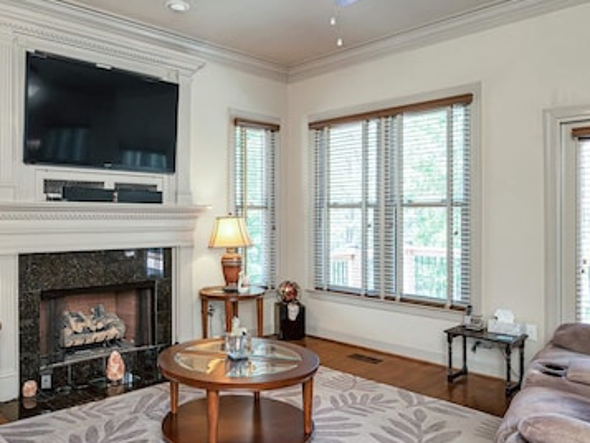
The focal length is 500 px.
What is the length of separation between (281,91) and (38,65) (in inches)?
110

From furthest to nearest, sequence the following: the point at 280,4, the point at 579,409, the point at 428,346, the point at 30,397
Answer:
the point at 428,346
the point at 280,4
the point at 30,397
the point at 579,409

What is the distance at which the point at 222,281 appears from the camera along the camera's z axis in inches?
198

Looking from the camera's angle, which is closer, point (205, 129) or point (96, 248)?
point (96, 248)

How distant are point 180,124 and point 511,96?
2.82 metres

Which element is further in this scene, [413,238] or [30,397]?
[413,238]

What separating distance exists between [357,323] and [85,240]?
2.83 metres

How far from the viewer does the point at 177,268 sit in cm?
457

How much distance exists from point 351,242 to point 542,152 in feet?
6.24

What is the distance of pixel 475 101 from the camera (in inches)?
177

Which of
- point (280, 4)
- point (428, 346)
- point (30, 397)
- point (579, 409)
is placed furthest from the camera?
point (428, 346)

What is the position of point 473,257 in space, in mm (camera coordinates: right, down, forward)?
(1488, 308, 4525)

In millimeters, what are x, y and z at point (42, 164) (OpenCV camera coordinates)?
(-1957, -442, 3642)

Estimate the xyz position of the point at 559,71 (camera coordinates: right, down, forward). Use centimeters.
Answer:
(196, -112, 412)

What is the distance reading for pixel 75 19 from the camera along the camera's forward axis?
3.81 m

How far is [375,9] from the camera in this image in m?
4.22

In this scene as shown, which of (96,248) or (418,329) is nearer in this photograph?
(96,248)

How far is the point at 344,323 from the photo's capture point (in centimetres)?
533

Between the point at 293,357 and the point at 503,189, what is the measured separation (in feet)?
7.90

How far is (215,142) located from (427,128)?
6.54 ft

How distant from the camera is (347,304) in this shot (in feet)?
17.4

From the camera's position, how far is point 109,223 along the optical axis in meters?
4.02

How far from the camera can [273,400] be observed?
3357mm
